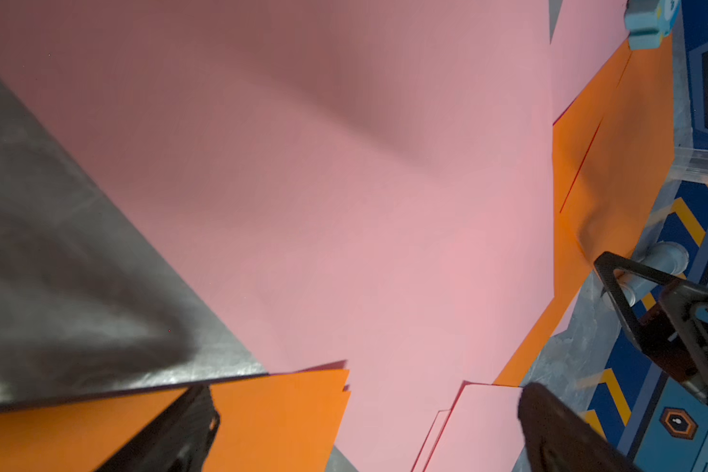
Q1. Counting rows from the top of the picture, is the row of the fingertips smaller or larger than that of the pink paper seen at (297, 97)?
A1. The row number is larger for the fingertips.

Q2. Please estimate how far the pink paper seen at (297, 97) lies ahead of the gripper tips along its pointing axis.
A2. I'd say 4.4 cm.

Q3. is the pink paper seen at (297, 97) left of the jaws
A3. Yes

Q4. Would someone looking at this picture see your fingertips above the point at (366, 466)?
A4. Yes.

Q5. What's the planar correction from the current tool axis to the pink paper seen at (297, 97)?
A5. It's 2.3 cm left and 7.4 cm up in the gripper's frame.

